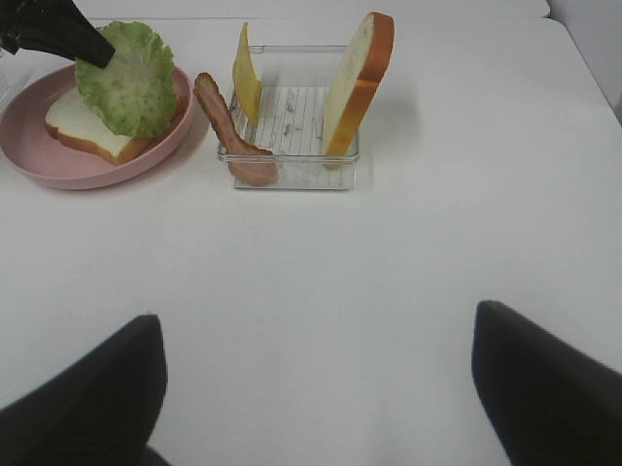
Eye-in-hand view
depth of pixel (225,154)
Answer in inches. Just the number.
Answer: 17.6
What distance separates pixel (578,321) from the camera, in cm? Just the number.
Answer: 37.9
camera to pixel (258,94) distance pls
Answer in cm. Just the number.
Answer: 56.6
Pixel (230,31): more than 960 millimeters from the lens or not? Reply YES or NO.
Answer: NO.
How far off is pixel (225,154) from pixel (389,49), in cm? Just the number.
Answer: 17.0
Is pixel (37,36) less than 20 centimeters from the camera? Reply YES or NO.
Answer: NO.
